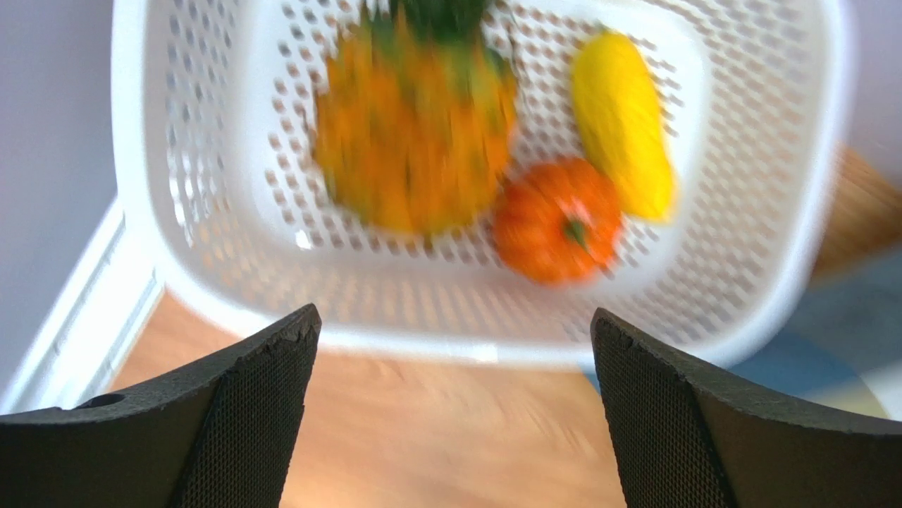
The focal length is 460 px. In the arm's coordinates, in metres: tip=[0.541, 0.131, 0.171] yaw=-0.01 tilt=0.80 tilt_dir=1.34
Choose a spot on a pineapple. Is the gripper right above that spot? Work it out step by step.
Pineapple: at (414, 108)
Going straight down, the gripper lands at: (406, 265)
Offset right in the picture ~ -0.006 m
Offset up in the picture ~ 0.079 m
Picture right, in the arm's axes = (cos(yaw), sin(yaw)) = (cos(-0.01), sin(-0.01)) = (1.000, -0.010)
Picture up, in the arm's axes = (-sin(yaw), cos(yaw)) = (0.010, 1.000)
Move = offset right * picture right + offset up * picture up = -0.006 * (1.000, -0.010) + 0.079 * (0.010, 1.000) = (-0.005, 0.079) m
Target = tip + move = (0.541, 0.131) + (-0.005, 0.079) = (0.536, 0.210) m
Length of the move = sqrt((-0.005)**2 + 0.079**2) = 0.079 m
Lined up (within 0.02 m)? 0.079 >= 0.02, so no
